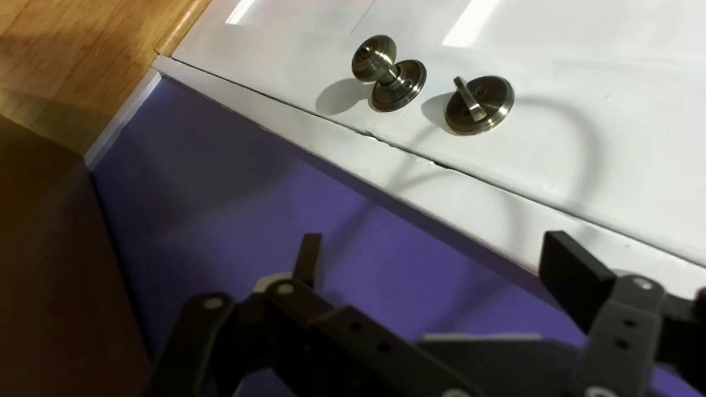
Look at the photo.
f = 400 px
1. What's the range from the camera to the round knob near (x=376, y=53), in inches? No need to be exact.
16 inches
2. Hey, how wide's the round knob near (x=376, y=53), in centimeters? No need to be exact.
4 centimeters
